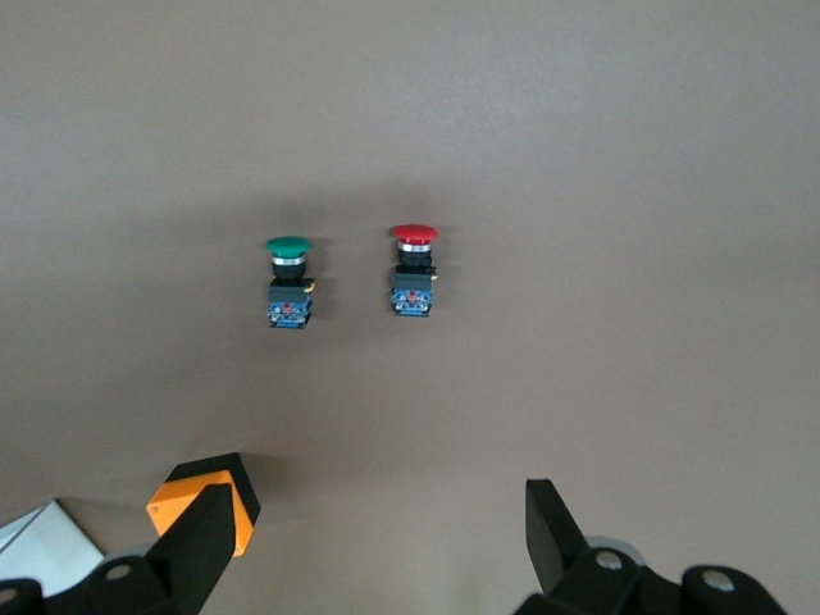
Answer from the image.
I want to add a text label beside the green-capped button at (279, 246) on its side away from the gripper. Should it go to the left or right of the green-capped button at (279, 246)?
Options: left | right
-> left
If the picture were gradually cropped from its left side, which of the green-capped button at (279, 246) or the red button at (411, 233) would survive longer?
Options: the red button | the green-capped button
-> the red button
